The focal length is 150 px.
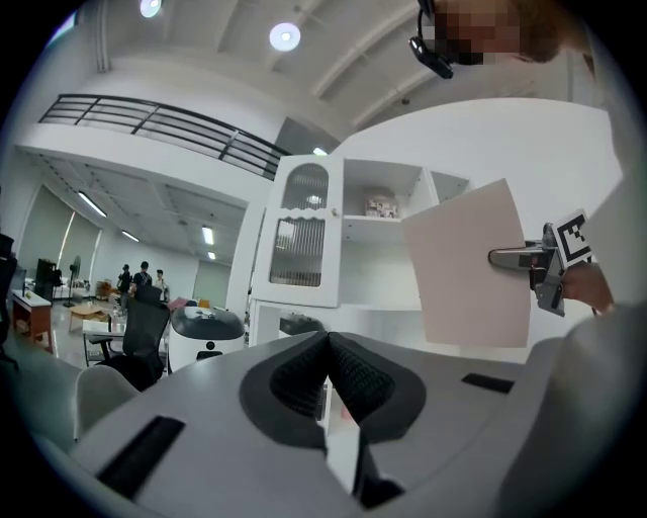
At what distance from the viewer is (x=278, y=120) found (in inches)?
103.16

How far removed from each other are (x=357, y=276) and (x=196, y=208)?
3.276m

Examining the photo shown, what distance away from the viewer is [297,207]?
562 millimetres

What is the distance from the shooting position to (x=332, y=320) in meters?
1.443

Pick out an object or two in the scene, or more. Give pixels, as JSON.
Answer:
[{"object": "file box", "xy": [470, 263]}]

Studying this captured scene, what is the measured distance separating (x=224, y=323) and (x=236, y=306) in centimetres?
87.3

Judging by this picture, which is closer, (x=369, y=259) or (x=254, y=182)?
(x=369, y=259)

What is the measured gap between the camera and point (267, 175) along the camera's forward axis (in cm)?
223.0

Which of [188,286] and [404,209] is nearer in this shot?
[404,209]

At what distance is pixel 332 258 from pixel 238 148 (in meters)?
2.607

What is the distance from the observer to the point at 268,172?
87.72 inches

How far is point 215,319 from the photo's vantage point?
81.6 cm

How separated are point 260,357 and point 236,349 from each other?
1.083m

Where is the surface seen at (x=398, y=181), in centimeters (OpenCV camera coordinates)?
(38.9, -39.9, 71.2)

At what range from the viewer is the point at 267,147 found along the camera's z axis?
224.6 cm

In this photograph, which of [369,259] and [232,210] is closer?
[369,259]

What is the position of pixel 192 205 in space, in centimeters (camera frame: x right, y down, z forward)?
(-247.3, -95.8, 224.7)

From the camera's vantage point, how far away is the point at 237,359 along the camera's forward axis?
65 mm
